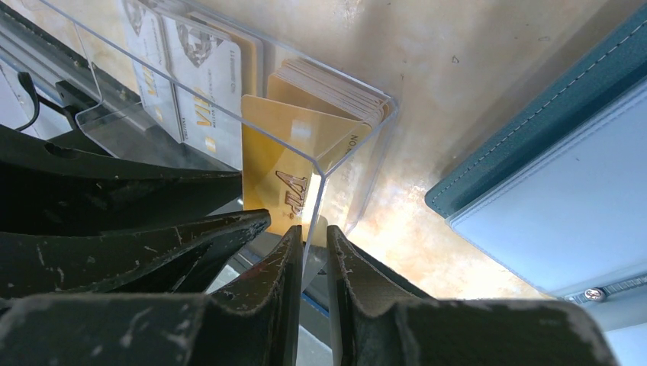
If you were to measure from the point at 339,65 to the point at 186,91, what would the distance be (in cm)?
10.6

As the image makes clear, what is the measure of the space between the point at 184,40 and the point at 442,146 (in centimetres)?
15.0

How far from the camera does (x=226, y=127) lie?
0.208 m

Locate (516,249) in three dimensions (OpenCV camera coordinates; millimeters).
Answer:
(79, 26, 134)

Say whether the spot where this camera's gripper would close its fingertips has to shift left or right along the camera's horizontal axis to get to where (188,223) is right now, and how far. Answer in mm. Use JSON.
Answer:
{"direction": "left", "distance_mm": 48}

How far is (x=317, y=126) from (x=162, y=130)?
0.504 ft

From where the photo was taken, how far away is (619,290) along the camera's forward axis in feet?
0.410

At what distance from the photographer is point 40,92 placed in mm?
418

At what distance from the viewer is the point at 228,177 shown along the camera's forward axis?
0.164 metres

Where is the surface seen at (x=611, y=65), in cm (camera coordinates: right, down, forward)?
(7.8, -3.3, 8.8)

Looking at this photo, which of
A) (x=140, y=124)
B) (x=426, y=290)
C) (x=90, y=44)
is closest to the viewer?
(x=426, y=290)

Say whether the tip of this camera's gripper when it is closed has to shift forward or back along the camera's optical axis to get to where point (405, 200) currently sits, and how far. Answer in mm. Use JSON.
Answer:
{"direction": "forward", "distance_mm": 27}

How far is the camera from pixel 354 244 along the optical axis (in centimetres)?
22.2

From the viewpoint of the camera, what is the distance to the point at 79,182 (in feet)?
0.365

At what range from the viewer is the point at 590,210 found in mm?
109

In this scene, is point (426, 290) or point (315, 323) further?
point (315, 323)

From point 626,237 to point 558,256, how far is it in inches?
0.90

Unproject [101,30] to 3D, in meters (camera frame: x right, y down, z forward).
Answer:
(-0.182, -0.127, 0.267)

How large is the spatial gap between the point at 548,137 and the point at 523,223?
35 mm

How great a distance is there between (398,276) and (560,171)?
0.128m

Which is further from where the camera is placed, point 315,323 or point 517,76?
point 315,323

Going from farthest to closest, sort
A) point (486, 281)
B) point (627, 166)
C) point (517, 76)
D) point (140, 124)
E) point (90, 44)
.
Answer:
point (90, 44) > point (140, 124) > point (486, 281) > point (517, 76) > point (627, 166)

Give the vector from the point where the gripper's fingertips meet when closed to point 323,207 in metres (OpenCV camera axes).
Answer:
(0.004, -0.009, 0.026)

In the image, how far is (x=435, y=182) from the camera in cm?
15.9

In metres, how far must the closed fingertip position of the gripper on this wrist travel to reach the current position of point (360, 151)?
0.042

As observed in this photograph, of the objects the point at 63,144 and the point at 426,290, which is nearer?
the point at 426,290

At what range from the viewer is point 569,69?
0.096m
